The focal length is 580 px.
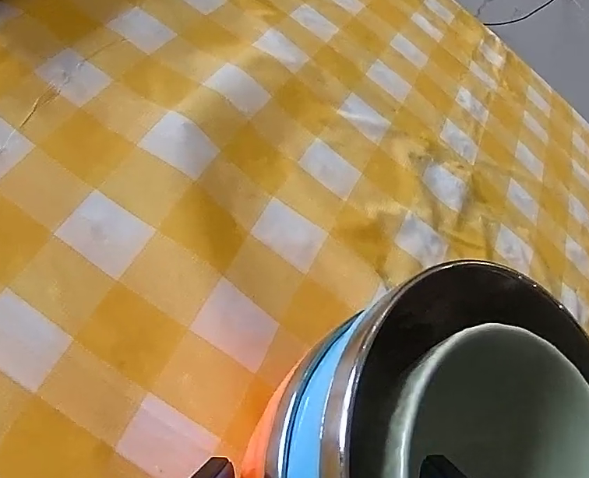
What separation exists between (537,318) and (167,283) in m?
0.133

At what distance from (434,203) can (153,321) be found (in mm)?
188

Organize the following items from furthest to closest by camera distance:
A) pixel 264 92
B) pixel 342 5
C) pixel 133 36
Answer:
pixel 342 5
pixel 264 92
pixel 133 36

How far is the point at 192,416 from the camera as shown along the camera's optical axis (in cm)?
19.6

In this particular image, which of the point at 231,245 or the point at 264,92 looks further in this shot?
the point at 264,92

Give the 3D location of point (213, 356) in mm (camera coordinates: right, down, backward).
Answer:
(-30, 43, -212)

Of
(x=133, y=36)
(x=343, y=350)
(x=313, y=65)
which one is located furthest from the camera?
(x=313, y=65)

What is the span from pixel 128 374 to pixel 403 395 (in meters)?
0.106

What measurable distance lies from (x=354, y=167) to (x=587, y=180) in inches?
11.24

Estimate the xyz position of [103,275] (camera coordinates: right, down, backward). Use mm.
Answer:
(-70, 12, -206)

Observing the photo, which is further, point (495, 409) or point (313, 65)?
point (313, 65)

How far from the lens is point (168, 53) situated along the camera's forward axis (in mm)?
284

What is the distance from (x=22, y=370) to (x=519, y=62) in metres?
0.522

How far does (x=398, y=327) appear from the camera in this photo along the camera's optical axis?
0.135m

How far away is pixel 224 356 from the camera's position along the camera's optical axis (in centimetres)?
21.4

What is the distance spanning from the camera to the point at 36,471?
15.9cm

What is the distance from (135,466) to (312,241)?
5.14 inches

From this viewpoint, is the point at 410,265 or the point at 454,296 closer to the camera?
the point at 454,296

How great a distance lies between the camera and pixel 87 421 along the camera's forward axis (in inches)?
6.94

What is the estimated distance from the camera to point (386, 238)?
293 mm

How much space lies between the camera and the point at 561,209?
41.7 centimetres

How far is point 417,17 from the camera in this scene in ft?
1.489

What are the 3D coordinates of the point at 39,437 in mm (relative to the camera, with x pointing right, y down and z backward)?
(-83, 60, -165)
